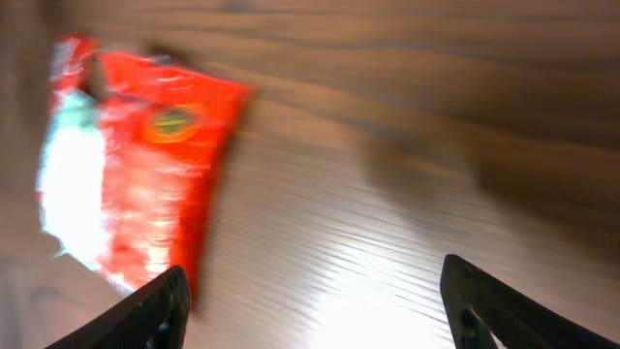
Question: Which direction along the image's vertical axis must the gripper shift to point at the red packet at (170,114)?
Answer: Up

Question: Relative to where the hand is now, is the red packet at (170,114) left or right?
Answer: Left

Question: What is the forward (approach-axis) distance from the jaw tips to the red packet at (170,114) in inches?
Answer: 4.1 inches

